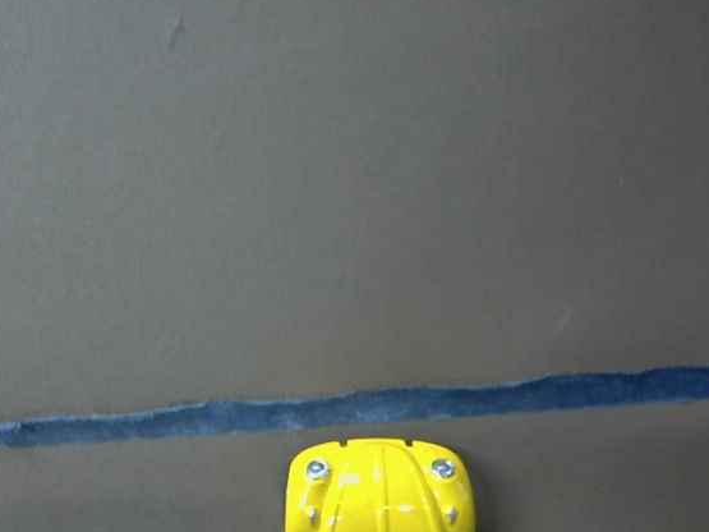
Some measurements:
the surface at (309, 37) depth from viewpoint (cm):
16.6
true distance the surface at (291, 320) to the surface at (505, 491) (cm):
7.6
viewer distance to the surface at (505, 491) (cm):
16.5
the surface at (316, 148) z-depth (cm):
16.5
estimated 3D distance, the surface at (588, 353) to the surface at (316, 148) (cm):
9.5
